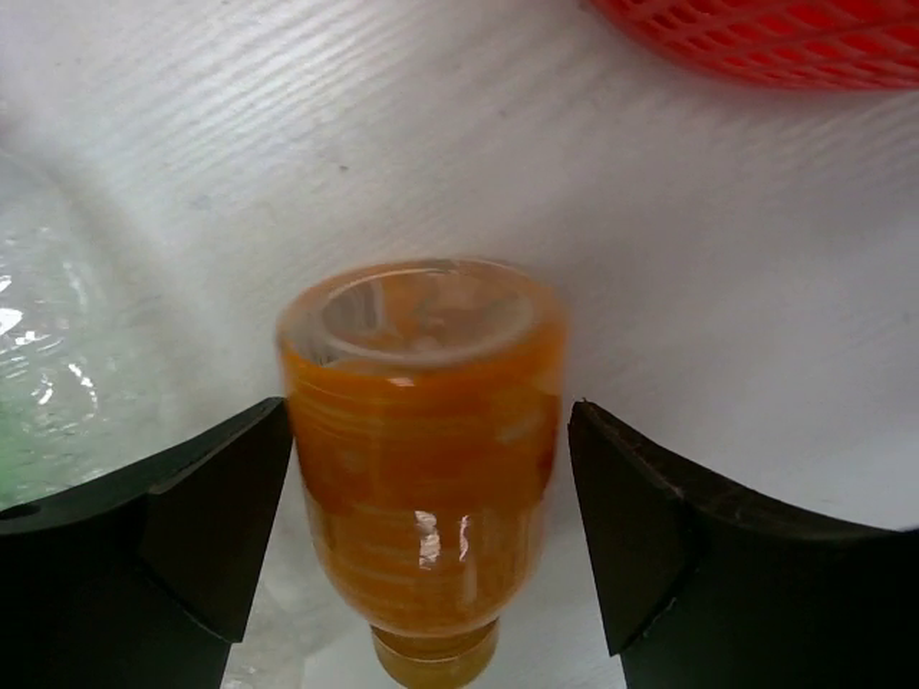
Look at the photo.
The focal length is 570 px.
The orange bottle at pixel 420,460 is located 4 centimeters from the end effector's fingertips.
